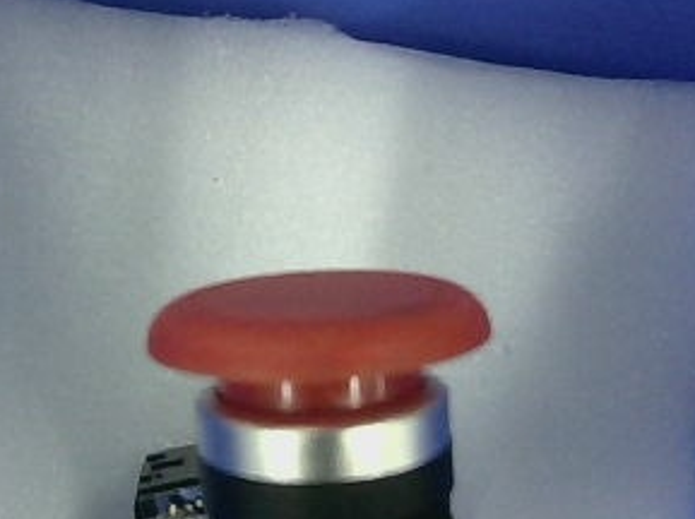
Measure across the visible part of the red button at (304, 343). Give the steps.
Real span: about 4.4 cm
Edges: (150, 343), (482, 343)
Span in pixels = 482 - 150 = 332 px
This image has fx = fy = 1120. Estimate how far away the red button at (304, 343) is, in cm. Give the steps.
Distance from the camera = focal length * real span / span in pixels = 1120 * 4.4 / 332 = 14.8 cm
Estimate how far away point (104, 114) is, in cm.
20.5
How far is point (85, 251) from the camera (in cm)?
20.7
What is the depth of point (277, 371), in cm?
13.8
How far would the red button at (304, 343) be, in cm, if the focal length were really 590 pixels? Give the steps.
Distance from the camera = focal length * real span / span in pixels = 590 * 4.4 / 332 = 7.8 cm
